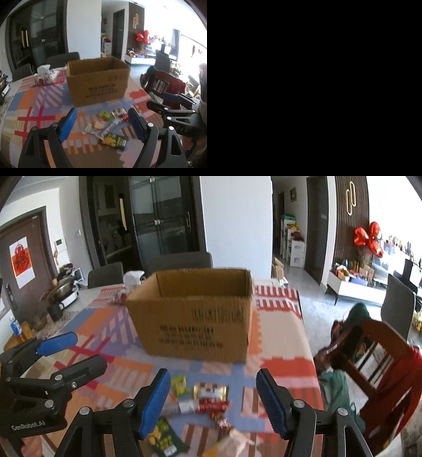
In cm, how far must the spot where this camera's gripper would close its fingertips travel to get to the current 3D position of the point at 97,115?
17.6

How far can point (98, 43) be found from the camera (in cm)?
129.9

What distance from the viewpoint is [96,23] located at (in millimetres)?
1034

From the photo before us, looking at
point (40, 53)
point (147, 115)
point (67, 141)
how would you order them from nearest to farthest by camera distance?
point (67, 141), point (147, 115), point (40, 53)

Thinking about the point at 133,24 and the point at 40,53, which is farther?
the point at 133,24

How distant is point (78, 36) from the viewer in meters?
1.11

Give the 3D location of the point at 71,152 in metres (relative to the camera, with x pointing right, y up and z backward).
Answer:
(-0.094, -0.200, -0.169)

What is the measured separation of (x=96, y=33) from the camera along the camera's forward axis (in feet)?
3.79

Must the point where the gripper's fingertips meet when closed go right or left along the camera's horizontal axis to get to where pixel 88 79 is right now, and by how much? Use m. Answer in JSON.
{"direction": "left", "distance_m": 0.045}

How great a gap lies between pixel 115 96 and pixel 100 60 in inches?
7.19

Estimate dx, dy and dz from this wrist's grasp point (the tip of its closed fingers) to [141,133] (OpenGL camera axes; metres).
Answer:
(0.041, -0.013, 0.065)

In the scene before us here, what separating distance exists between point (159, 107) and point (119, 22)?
10.814ft

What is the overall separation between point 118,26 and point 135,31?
2.998ft

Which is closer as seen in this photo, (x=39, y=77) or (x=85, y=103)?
(x=85, y=103)

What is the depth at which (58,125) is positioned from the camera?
73 millimetres

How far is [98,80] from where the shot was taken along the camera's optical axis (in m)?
0.26

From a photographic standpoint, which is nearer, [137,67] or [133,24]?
[133,24]

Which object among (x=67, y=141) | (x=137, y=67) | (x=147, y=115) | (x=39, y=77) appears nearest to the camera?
(x=67, y=141)

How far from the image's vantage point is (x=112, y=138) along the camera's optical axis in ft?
0.69

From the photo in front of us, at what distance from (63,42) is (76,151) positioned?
151.8cm

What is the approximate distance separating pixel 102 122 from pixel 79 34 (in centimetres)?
137.1

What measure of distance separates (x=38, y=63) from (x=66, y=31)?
870mm

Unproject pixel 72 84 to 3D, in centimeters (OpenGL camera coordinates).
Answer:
(-9.4, 0.9, -24.1)

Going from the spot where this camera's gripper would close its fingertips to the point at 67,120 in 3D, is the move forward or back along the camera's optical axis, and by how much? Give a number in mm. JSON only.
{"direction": "back", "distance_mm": 47}

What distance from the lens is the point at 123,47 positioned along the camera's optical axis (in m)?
2.42

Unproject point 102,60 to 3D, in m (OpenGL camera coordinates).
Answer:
(0.002, 0.132, -0.369)

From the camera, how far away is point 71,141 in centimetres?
20.0
